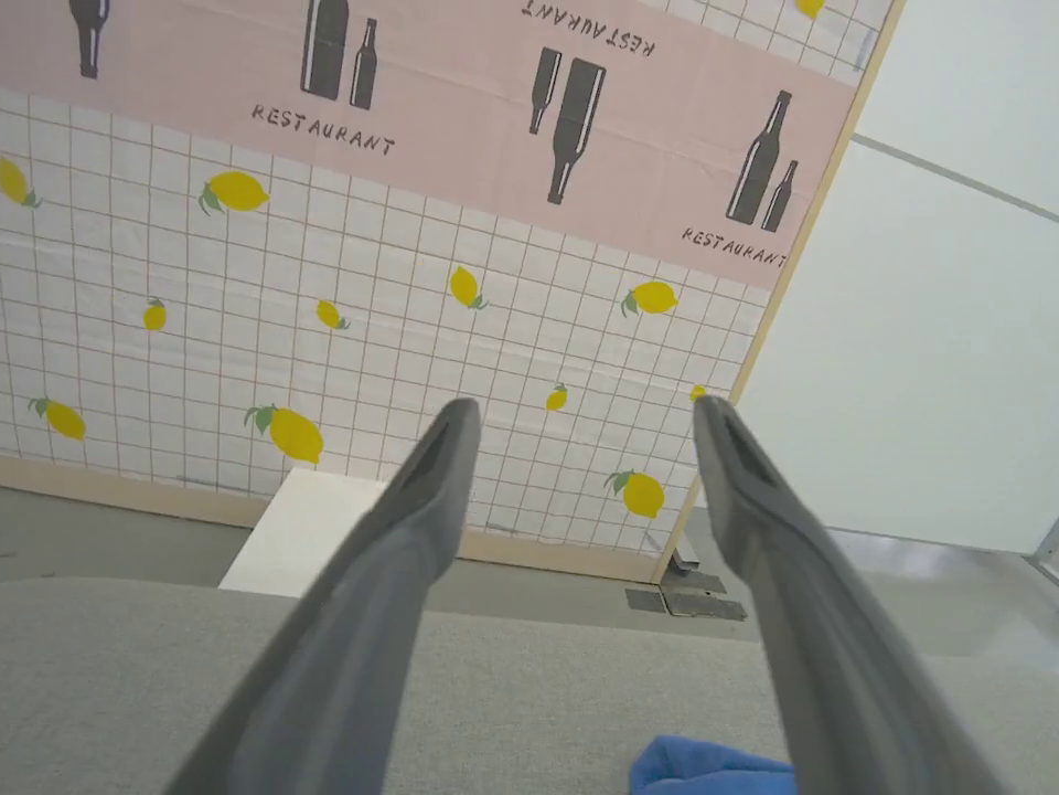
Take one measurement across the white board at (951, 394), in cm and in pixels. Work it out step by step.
Actual span ≈ 78.7 cm
Edges: (890, 534), (1030, 213)
Span in the image = √((1030 − 890)² + (534 − 213)²) = 350 px
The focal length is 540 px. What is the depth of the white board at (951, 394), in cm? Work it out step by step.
Distance = focal length × actual span ÷ span in the image = 540 × 78.7 ÷ 350 = 121.4 cm
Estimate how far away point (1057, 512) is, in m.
1.389
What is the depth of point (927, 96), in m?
0.927
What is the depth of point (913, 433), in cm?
122.1
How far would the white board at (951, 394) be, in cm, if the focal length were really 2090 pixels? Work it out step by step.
Distance = focal length × actual span ÷ span in the image = 2090 × 78.7 ÷ 350 = 470.0 cm
